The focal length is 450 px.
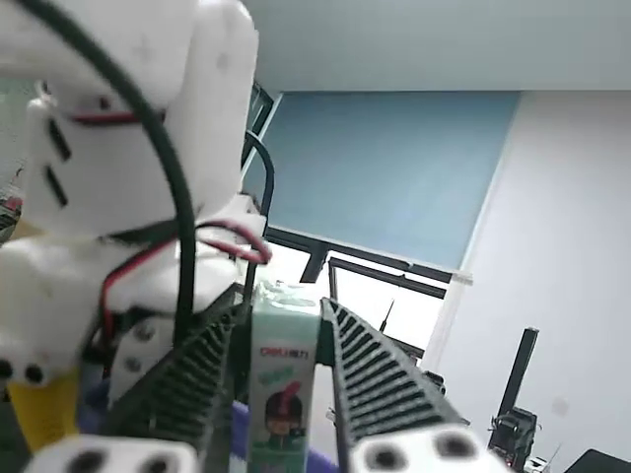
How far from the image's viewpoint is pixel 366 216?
101.90 inches

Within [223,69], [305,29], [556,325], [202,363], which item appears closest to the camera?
[202,363]

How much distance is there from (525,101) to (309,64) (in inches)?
53.80

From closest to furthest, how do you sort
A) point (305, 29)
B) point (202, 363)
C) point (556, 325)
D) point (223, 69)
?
point (202, 363) < point (223, 69) < point (556, 325) < point (305, 29)

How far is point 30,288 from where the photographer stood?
5.05 inches

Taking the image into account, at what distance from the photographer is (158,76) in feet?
0.403

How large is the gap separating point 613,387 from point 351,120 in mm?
2013

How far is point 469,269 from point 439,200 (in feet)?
1.389

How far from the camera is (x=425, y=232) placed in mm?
2358

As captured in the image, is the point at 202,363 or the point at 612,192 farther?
the point at 612,192

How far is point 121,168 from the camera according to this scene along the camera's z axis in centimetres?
13.2

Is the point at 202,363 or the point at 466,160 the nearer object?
the point at 202,363

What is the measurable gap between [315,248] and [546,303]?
1.275m

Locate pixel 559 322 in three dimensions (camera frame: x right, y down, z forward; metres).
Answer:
(1.042, 0.385, 1.878)

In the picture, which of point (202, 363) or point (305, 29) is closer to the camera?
point (202, 363)

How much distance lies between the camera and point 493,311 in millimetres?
2036

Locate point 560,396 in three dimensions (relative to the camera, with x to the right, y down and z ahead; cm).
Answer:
(99.2, 65.8, 177.8)

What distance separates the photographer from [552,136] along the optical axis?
218.9 cm

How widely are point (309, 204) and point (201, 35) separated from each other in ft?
8.967

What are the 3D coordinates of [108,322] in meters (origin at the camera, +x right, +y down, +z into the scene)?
(-0.058, 0.027, 0.129)

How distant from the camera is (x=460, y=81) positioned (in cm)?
251.8

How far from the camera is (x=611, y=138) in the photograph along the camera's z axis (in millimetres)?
2041

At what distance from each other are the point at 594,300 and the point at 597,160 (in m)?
0.653
